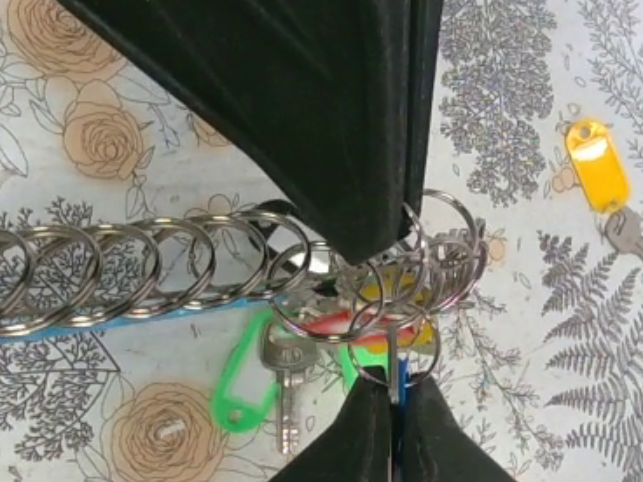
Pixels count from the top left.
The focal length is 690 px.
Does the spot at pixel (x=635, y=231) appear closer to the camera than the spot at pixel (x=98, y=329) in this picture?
Nope.

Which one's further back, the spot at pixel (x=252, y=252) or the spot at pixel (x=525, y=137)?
spot at pixel (x=525, y=137)

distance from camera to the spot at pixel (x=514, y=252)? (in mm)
313

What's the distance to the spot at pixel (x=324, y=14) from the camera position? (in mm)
107

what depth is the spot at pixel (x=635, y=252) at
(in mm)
342

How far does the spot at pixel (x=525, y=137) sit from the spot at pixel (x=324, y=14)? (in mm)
238

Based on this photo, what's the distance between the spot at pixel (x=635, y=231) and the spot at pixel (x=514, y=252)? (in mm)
81

